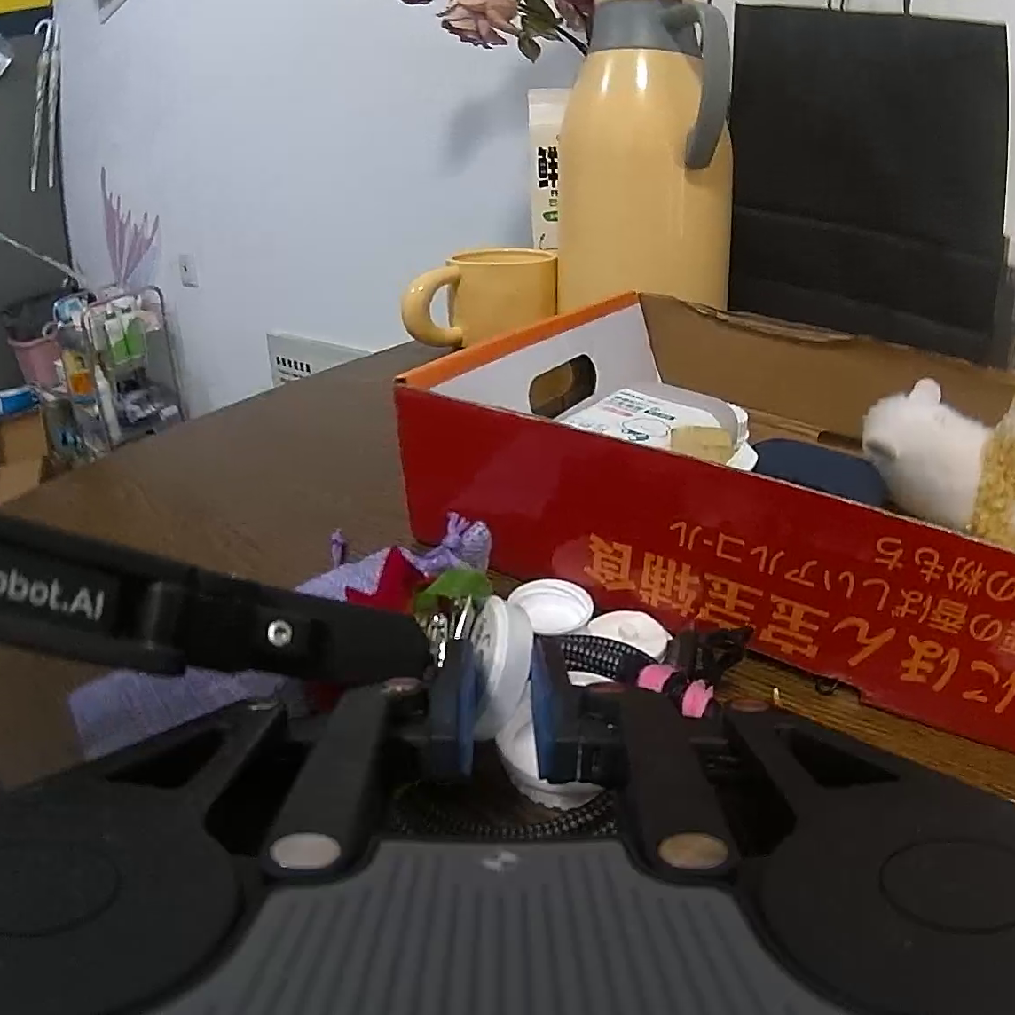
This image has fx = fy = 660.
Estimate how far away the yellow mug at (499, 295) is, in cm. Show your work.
True size ≈ 12.5 cm
Endpoints: (403, 301), (555, 292)
Apparent size = √((555 - 403)² + (301 - 292)²) = 152 px
Depth = focal length · true size / apparent size = 660 · 12.5 / 152 = 54.3 cm
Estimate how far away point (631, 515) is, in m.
0.21
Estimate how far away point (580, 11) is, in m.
0.50
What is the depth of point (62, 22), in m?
1.57
